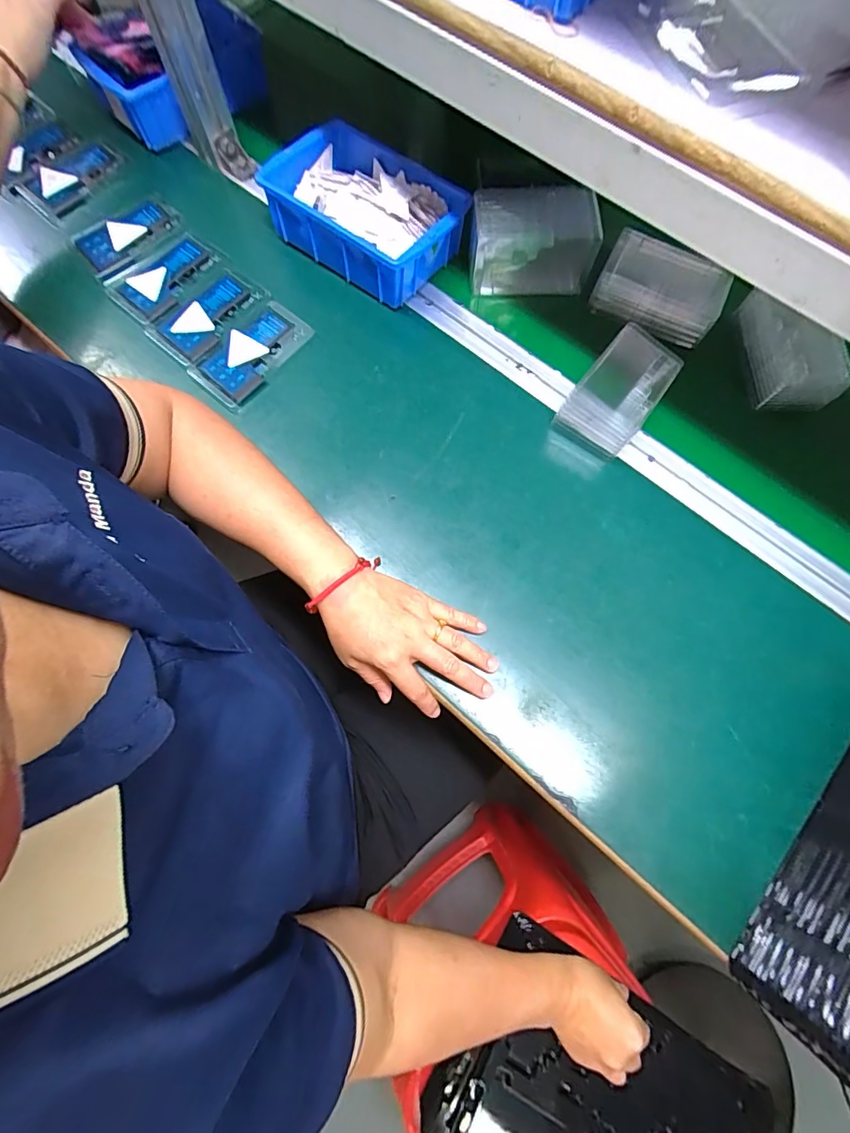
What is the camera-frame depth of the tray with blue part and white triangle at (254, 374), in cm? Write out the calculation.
Opposite edges: (209, 390), (290, 311)
True size parallel to the image plane ≈ 12.1 cm
Size in the image = √((290 − 209)² + (390 − 311)²) = 113 px
Focal length ≈ 470 px
Distance from the camera = focal length × true size / size in the image = 470 × 12.1 / 113 = 50.3 cm
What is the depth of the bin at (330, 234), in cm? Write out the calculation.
Opposite edges: (266, 160), (446, 265)
True size parallel to the image plane ≈ 23.1 cm
Size in the image = √((446 − 266)² + (265 − 160)²) = 208 px
Distance from the camera = focal length × true size / size in the image = 470 × 23.1 / 208 = 52.2 cm
